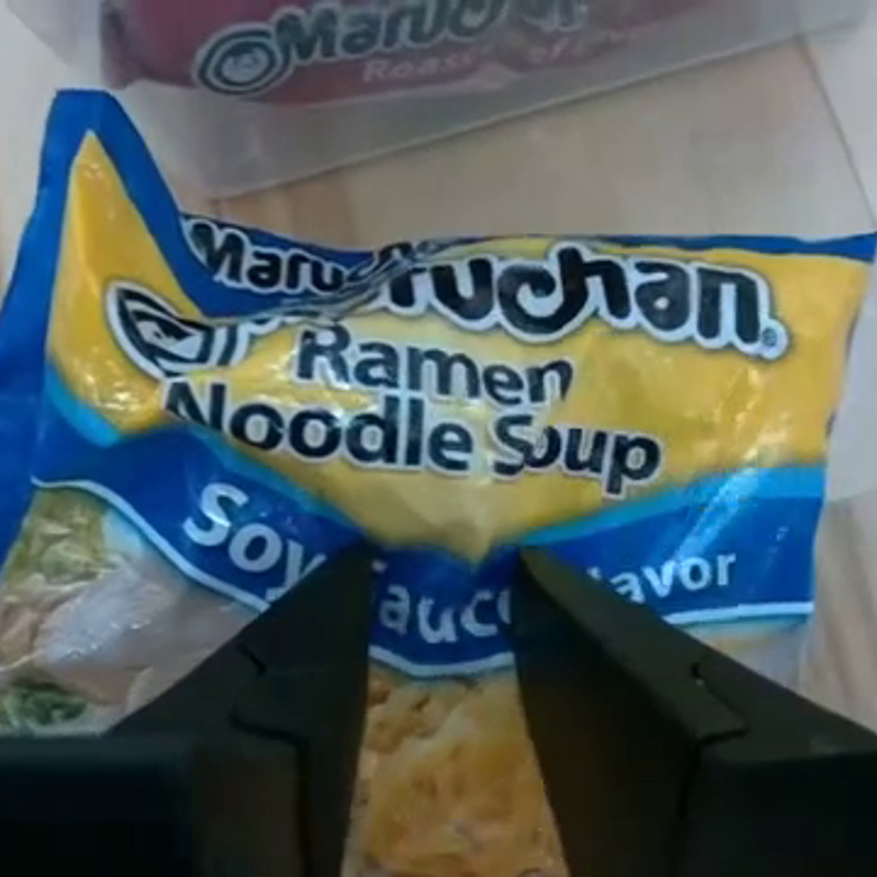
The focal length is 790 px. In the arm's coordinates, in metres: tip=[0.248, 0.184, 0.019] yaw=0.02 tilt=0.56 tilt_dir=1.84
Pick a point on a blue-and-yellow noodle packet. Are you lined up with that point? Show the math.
Blue-and-yellow noodle packet: at (261, 400)
Where the gripper would land: (446, 576)
Gap right in the picture ~ -0.021 m
Gap up in the picture ~ 0.020 m
Picture right, in the arm's axes = (cos(yaw), sin(yaw)) = (cos(0.02), sin(0.02)) = (1.000, 0.020)
Picture up, in the arm's axes = (-sin(yaw), cos(yaw)) = (-0.020, 1.000)
Move = gap right * picture right + gap up * picture up = -0.021 * (1.000, 0.020) + 0.020 * (-0.020, 1.000) = (-0.021, 0.020) m
Target = tip + move = (0.248, 0.184) + (-0.021, 0.020) = (0.227, 0.204) m
Length of the move = sqrt((-0.021)**2 + 0.020**2) = 0.029 m
Lined up (within 0.02 m)? 0.029 >= 0.02, so no
